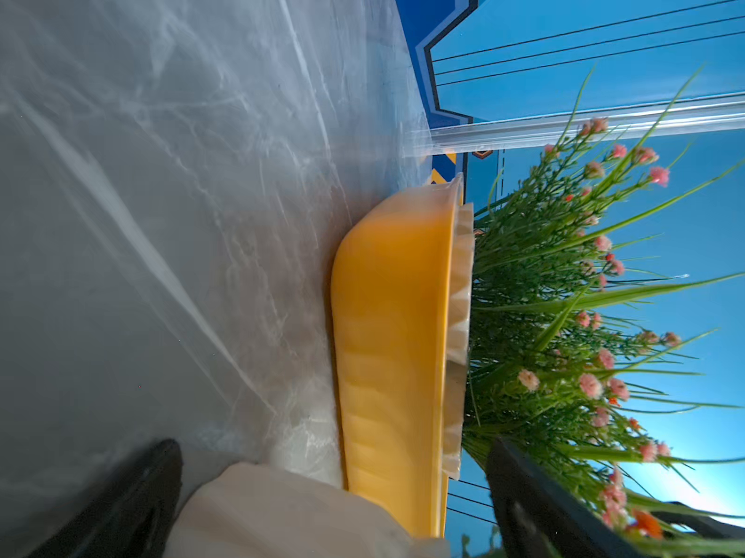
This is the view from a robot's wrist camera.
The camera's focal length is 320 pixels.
the shallow yellow storage box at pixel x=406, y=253 depth estimate ... 169 mm.
the shallow yellow storage box lateral displacement from the jaws ... Right by 38 mm.
Vertical gripper aim correction toward the shallow yellow storage box (wrist cam) ... Up.
